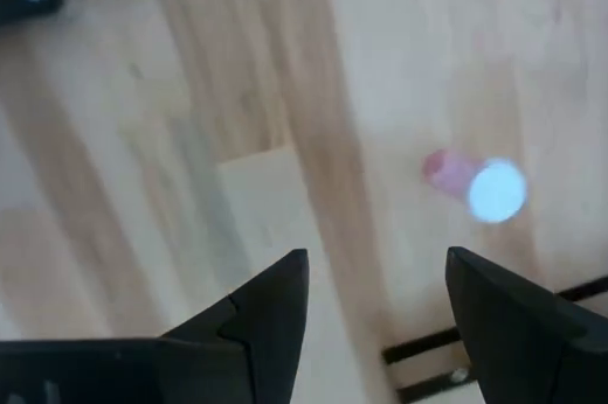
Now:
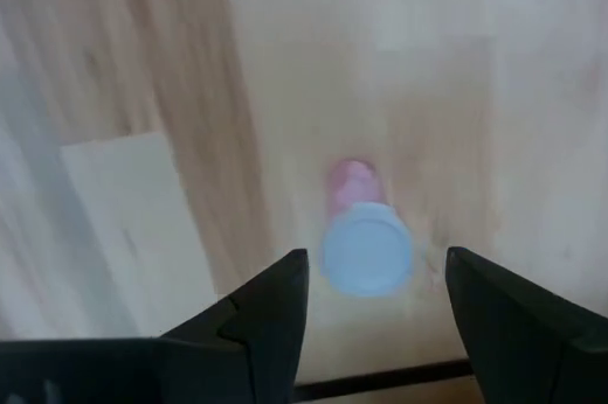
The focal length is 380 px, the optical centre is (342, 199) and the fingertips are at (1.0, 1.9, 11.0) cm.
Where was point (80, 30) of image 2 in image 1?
[237, 78]
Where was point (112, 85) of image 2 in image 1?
[258, 115]
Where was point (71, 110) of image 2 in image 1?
[227, 135]
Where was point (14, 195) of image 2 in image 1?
[180, 210]
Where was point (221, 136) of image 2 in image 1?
[334, 144]
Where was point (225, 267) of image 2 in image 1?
[336, 250]
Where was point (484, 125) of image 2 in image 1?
[517, 118]
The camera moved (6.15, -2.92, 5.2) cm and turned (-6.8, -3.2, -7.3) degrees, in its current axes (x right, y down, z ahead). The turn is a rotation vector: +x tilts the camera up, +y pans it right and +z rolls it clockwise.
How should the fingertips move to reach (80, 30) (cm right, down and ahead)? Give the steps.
Match in image 1: (237, 78)
Lens distortion: small
Corrected for the turn = (237, 78) rotated by (6.8, 3.2, 7.3) degrees = (275, 16)
Shift in x = 275 - 80 = 195 px
Pixels from centre = 275 - 342 = -67 px
Depth = (focal length * move right - pixels from centre * move ahead) / shift = (380 * 6.15 - (-67) * 5.2) / 195 = (2337 - (-348.4)) / 195 = 2685.4 / 195 = 13.8 cm
Right of the camera: about -9.7 cm
Down from the camera: about -6.2 cm
From the fingertips = (right, down, depth) - fingertips = (-9.7, -6.2, 13.8) - (1.0, 1.9, 11.0) = (-10.7, -8.1, 2.8) cm
Between the fingers? no
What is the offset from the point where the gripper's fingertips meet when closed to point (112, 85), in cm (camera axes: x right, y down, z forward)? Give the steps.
Match in image 1: (258, 115)
Lens distortion: small
Corrected for the turn = (258, 115) rotated by (6.8, 3.2, 7.3) degrees = (292, 58)
Shift in x = 292 - 112 = 180 px
Pixels from centre = 292 - 342 = -50 px
Depth = (focal length * move right - pixels from centre * move ahead) / shift = (380 * 6.15 - (-50) * 5.2) / 180 = (2337 - (-260)) / 180 = 2597 / 180 = 14.4 cm
Right of the camera = (x - centre x) * depth / focal length = (112 - 342) * 14.4 / 380 = -8.7 cm
Down from the camera = (y - centre y) * depth / focal length = (85 - 199) * 14.4 / 380 = -4.3 cm
From the fingertips = (right, down, depth) - fingertips = (-8.7, -4.3, 14.4) - (1.0, 1.9, 11.0) = (-9.7, -6.2, 3.4) cm
Between the fingers? no
